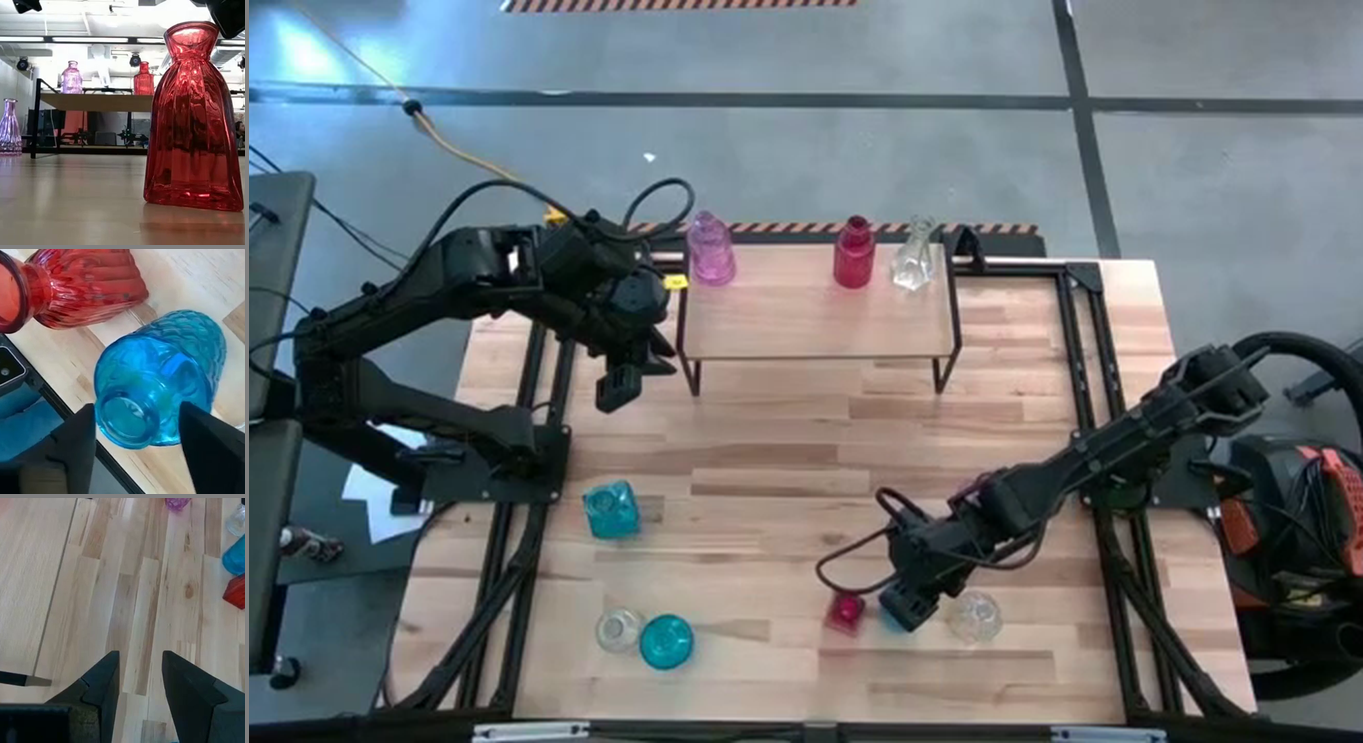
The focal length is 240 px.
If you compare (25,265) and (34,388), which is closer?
(25,265)

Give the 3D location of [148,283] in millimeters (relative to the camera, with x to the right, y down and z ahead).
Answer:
(20, -67, 183)

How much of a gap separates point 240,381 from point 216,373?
5.9cm

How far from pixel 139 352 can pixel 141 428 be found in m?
0.032

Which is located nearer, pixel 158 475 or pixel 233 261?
pixel 233 261

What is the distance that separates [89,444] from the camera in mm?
82

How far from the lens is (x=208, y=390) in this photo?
0.110 metres

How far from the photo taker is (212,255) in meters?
0.159

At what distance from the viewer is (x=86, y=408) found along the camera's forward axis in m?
0.097

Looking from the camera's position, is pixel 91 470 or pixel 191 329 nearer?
pixel 91 470

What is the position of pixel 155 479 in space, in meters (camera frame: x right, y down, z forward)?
(0.036, 0.117, 0.256)

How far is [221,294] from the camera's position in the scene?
165 mm

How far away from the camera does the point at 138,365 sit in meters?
0.101

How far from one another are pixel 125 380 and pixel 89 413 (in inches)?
0.78

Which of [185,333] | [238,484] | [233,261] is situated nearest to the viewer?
[238,484]

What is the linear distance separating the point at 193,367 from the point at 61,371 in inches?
7.09

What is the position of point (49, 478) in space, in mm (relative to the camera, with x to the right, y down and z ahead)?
(-15, 22, 48)

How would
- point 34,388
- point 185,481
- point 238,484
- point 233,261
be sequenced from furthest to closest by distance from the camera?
point 34,388, point 185,481, point 233,261, point 238,484

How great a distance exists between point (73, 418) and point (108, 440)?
0.191 meters

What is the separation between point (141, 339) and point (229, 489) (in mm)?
65

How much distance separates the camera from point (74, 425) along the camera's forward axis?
0.080 m

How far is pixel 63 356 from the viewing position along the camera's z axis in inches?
9.74

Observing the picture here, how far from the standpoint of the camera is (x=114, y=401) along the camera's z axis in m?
0.095
